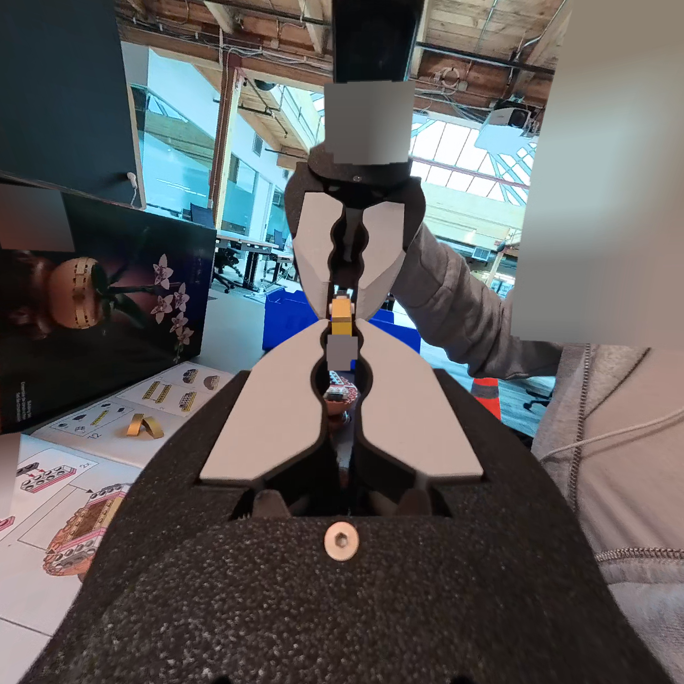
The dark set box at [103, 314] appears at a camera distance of 27 cm.
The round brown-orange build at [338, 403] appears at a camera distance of 30 cm.
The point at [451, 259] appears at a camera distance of 32 cm.
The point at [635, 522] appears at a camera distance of 15 cm.
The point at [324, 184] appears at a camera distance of 19 cm.
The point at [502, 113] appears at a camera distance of 304 cm.
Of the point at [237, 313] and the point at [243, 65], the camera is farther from the point at [243, 65].
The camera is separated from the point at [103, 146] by 36 cm.
